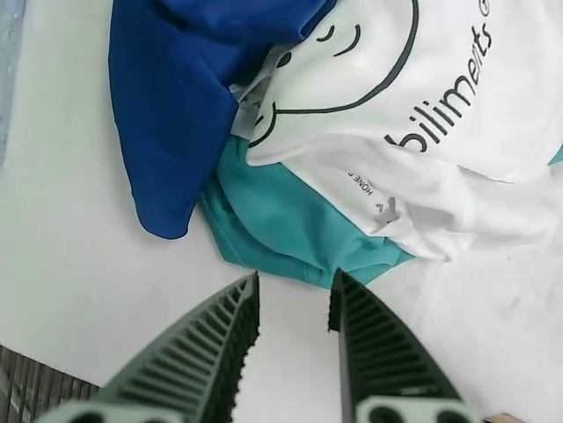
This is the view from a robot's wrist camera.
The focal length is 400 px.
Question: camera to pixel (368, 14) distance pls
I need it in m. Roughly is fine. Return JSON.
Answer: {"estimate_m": 0.19}

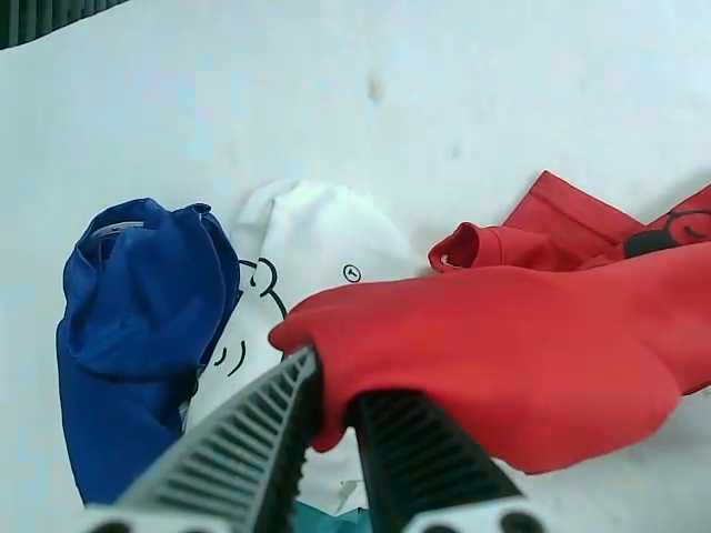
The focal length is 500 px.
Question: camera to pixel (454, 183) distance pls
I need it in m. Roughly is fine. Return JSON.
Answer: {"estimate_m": 0.33}

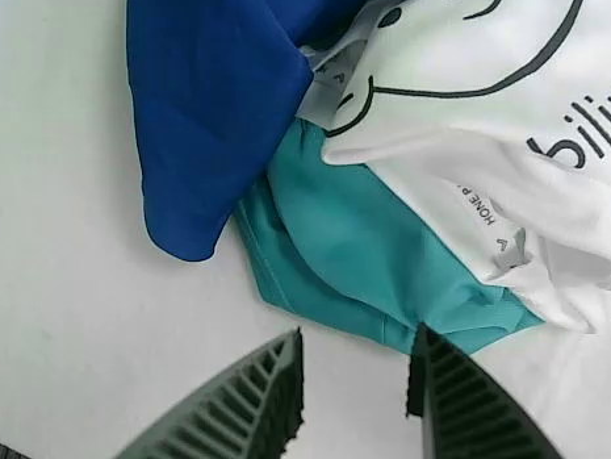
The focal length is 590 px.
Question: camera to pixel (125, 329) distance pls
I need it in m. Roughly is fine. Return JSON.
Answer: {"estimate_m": 0.32}

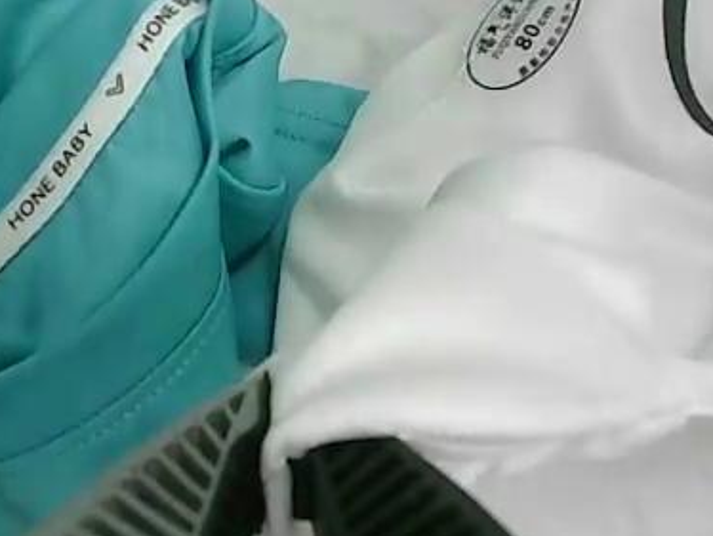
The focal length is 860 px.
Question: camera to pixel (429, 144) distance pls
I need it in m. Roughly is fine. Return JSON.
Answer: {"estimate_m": 0.20}

